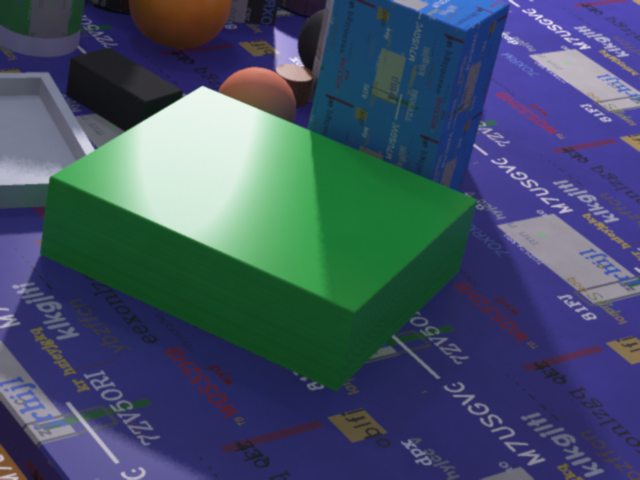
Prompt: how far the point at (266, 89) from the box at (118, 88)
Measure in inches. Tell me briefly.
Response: Looks like 4.0 inches.

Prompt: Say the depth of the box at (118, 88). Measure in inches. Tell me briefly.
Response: That's 48.3 inches.

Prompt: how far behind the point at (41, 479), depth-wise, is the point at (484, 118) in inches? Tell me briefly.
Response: The point at (484, 118) is 17.2 inches farther back.

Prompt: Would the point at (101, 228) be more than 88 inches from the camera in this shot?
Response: no

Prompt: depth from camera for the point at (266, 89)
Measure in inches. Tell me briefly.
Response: Approximately 47.9 inches.

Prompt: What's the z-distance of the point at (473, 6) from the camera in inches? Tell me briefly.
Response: The depth is 44.5 inches.

